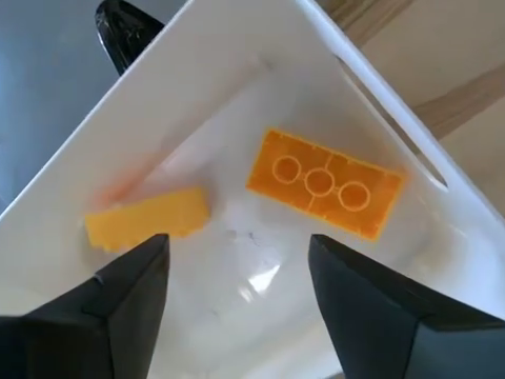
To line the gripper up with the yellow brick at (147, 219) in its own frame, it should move 46 mm to the left and 21 mm down.
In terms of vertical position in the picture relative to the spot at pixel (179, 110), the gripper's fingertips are further down.
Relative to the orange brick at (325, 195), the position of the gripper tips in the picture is lower.
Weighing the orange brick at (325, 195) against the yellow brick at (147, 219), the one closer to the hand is the orange brick.
